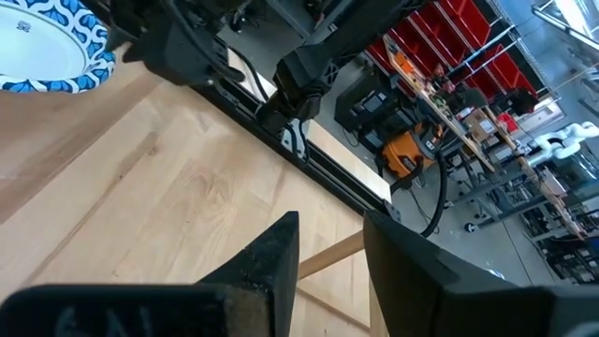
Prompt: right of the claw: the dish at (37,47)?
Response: No

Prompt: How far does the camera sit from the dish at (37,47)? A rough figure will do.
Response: The camera is 35 cm from the dish at (37,47).

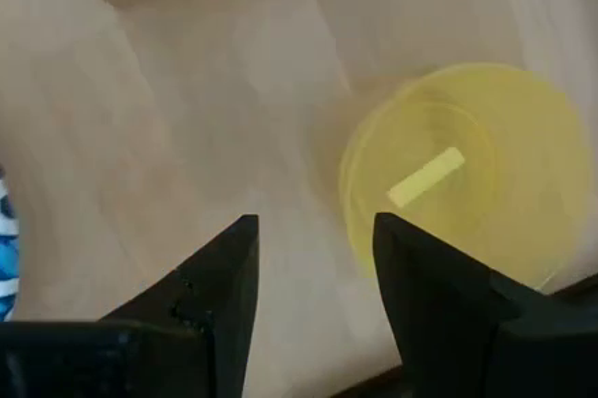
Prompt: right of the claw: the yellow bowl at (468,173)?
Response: Yes

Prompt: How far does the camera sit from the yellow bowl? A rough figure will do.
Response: The camera is 23 cm from the yellow bowl.

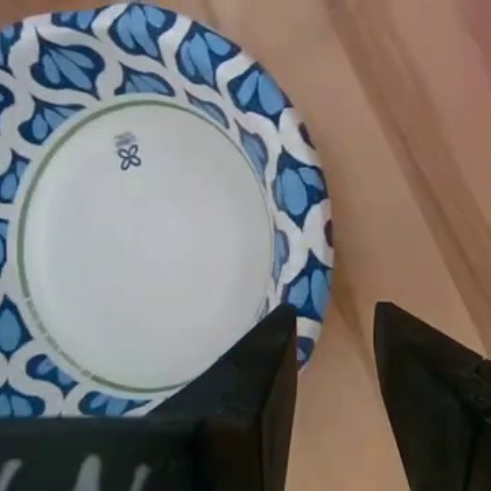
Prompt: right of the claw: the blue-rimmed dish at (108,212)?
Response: No

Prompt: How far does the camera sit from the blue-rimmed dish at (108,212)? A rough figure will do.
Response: The camera is 20 cm from the blue-rimmed dish at (108,212).

